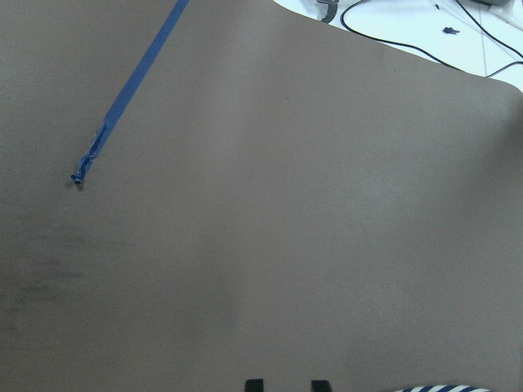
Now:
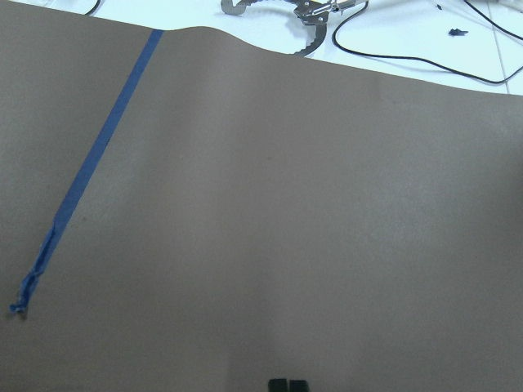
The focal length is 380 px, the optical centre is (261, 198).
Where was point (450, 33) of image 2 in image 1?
[444, 30]
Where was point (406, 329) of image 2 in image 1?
[387, 238]
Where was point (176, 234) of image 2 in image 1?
[208, 144]
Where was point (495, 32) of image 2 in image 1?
[483, 36]
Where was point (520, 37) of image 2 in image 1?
[502, 43]
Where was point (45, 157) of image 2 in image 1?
[97, 67]
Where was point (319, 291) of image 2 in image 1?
[322, 202]
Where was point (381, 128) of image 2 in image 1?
[382, 88]
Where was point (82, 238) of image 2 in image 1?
[129, 135]
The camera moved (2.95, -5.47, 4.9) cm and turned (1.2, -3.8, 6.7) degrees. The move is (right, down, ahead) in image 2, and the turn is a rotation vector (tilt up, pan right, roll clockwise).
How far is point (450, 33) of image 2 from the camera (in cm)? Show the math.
In image 1: (444, 30)
Lens distortion: small
Corrected for the turn = (444, 30) rotated by (-1.2, 3.8, -6.7) degrees = (453, 12)
Parallax in y = 12 - 33 = -21 px
Pixels from centre = 12 - 198 = -186 px
Depth = (focal length * move down - pixels from centre * move ahead) / parallax = (380 * (-5.47) - (-186) * 4.9) / (-21) = (-2078.6 - (-911.4)) / (-21) = -1167.2 / (-21) = 55.6 cm
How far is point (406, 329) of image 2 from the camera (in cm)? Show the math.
In image 1: (387, 238)
Lens distortion: small
Corrected for the turn = (387, 238) rotated by (-1.2, 3.8, -6.7) degrees = (420, 230)
Parallax in y = 230 - 329 = -99 px
Pixels from centre = 230 - 198 = 32 px
Depth = (focal length * move down - pixels from centre * move ahead) / parallax = (380 * (-5.47) - 32 * 4.9) / (-99) = (-2078.6 - 156.8) / (-99) = -2235.4 / (-99) = 22.6 cm
